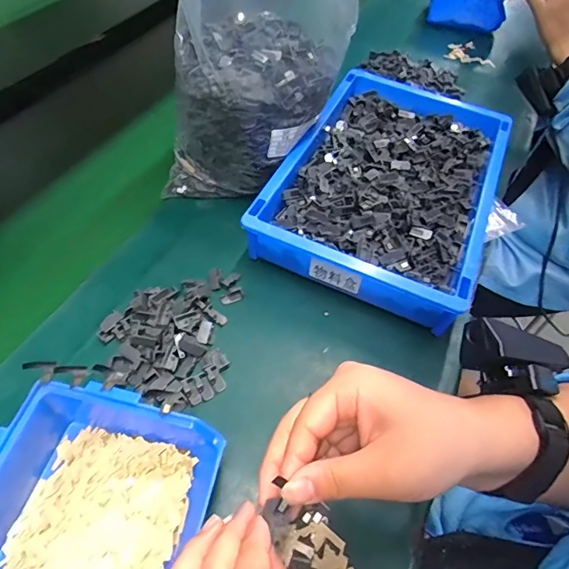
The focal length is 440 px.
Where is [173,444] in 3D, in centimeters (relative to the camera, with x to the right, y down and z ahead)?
(-8.2, 11.8, 33.4)

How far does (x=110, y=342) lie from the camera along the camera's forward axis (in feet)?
1.295

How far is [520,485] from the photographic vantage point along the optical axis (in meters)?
0.260

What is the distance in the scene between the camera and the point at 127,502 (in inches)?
12.32

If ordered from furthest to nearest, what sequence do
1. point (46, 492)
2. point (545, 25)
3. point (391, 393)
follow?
point (545, 25) > point (46, 492) > point (391, 393)

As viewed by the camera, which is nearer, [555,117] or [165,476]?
[165,476]

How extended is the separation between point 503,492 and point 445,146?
38.3cm

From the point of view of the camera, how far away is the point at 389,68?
2.263 ft

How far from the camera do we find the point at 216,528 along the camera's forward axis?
0.227m

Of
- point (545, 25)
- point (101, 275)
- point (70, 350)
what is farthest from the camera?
point (545, 25)

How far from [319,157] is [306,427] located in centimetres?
34.0

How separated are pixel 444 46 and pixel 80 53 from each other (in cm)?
61.8

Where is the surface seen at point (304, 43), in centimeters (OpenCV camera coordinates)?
(2.1, -25.5, 45.8)

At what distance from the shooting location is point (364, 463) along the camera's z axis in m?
0.223

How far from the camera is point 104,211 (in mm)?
495

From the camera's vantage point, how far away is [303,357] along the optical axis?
0.410 metres

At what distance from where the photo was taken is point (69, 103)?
2.263 feet

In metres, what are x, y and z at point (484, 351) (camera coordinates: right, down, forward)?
(0.123, 0.041, 0.273)

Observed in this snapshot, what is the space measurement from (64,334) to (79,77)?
1.625 feet

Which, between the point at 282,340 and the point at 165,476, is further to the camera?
the point at 282,340

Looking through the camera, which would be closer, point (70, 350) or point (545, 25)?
point (70, 350)

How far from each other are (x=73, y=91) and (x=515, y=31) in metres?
0.799

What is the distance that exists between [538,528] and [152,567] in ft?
0.979
